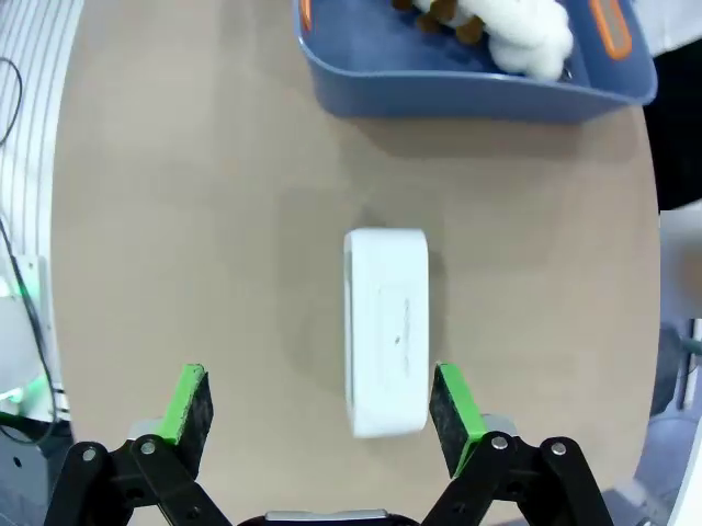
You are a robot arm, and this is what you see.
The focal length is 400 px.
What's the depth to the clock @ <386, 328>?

approx. 23.5 cm

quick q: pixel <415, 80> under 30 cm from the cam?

yep

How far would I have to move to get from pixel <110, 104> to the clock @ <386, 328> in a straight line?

approx. 31.4 cm

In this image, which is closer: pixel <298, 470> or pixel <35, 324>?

pixel <298, 470>

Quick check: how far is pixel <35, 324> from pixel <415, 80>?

approx. 55.4 cm

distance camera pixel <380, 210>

approx. 30.8 cm

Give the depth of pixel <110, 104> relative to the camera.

approx. 29.7 cm

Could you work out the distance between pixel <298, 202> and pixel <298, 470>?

approx. 22.5 cm

